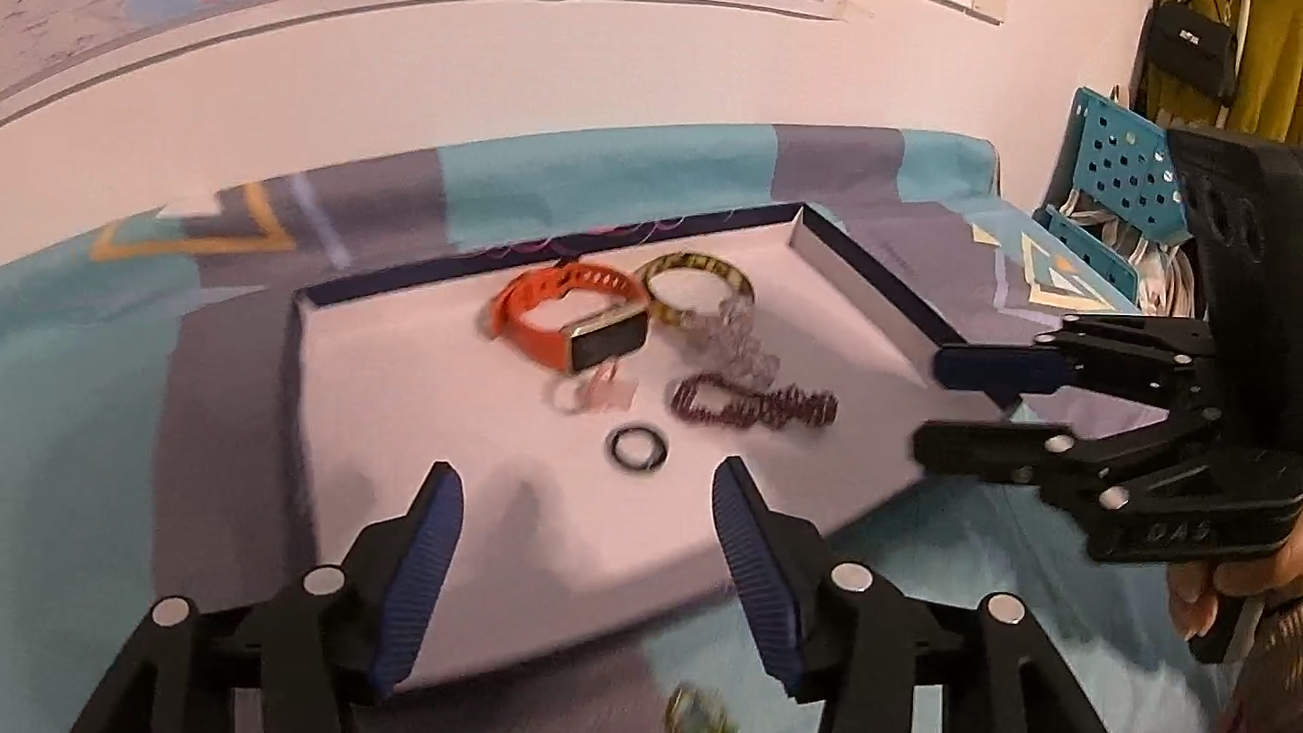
Judging by the image, how wide do you think the orange watch @ x=583, y=344 is?
Options: 0.130 m | 0.238 m | 0.072 m | 0.434 m
Answer: 0.072 m
